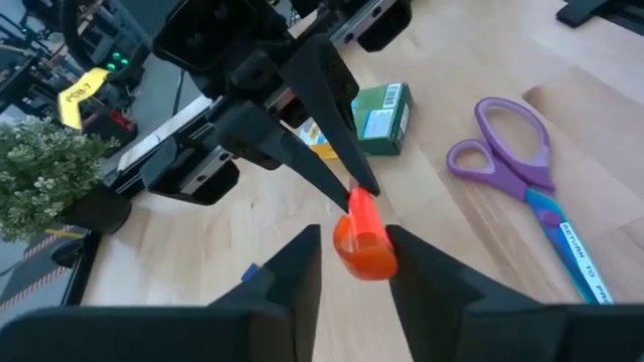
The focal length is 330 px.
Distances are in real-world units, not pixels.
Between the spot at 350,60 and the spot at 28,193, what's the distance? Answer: 460 mm
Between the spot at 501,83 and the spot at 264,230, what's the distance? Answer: 278 mm
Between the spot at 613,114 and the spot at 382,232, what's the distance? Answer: 244 mm
